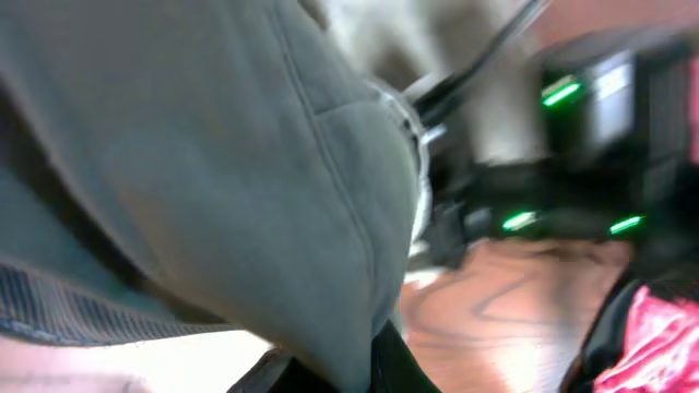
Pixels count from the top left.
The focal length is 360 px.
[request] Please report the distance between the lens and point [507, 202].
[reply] 23.6 cm
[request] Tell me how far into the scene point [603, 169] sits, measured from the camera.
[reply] 19.3 cm
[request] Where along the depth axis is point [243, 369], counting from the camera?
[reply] 30.0 cm
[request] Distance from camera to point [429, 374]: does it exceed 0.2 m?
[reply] yes
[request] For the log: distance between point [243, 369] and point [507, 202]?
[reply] 25.1 cm
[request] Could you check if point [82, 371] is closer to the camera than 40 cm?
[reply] yes
